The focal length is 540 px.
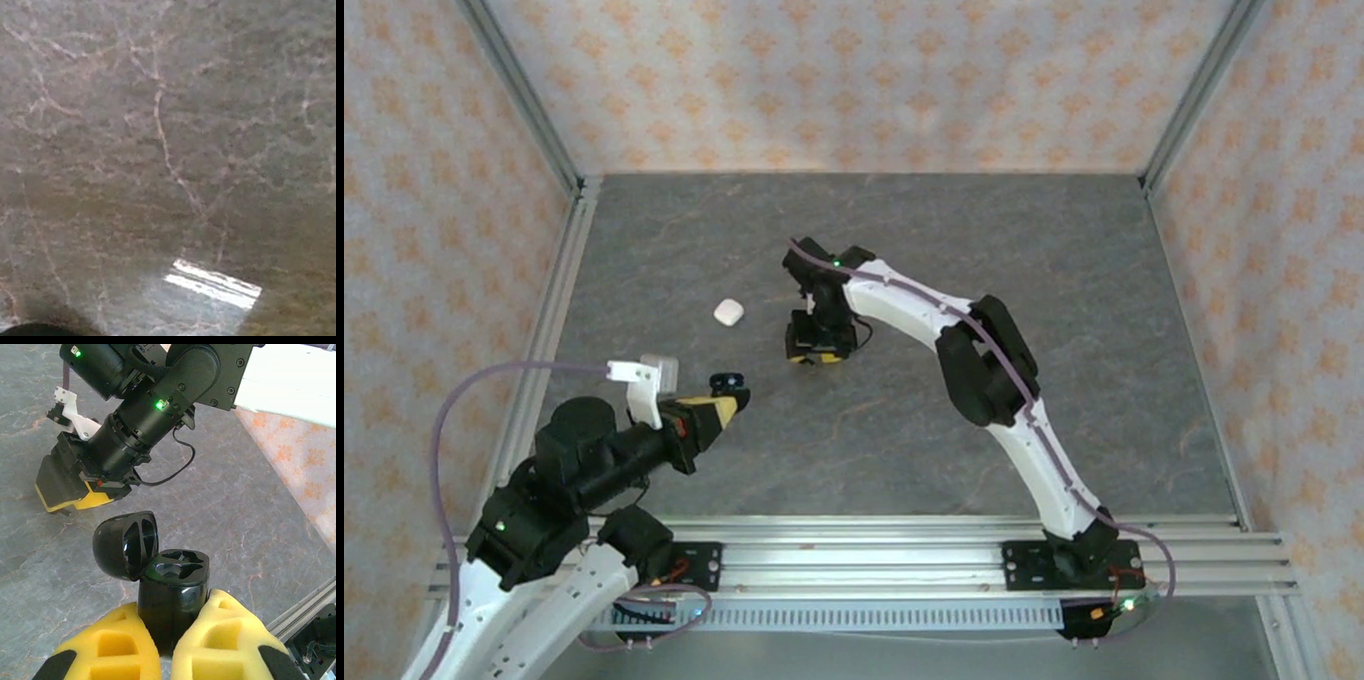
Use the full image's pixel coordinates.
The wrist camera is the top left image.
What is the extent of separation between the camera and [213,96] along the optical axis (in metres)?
0.07

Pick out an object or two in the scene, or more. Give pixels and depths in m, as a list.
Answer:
- table [223,53]: 0.073 m

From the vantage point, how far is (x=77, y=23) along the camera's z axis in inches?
2.94

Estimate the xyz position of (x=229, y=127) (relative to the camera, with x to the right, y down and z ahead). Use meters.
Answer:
(0.008, -0.006, 0.076)

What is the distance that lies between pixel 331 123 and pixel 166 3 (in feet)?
0.09

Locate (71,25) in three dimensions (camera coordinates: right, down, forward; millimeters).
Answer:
(-14, -20, 75)

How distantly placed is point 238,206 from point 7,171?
0.123ft

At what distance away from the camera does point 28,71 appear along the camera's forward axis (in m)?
0.08

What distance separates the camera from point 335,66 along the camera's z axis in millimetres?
71

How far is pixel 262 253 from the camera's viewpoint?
0.08 m

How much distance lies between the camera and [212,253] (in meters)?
0.08

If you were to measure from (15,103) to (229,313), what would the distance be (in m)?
0.05

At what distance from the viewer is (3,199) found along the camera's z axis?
0.09 m

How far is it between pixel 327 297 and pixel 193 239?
0.070ft

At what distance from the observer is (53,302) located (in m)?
0.10

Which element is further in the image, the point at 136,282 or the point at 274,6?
the point at 136,282

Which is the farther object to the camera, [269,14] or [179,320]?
[179,320]
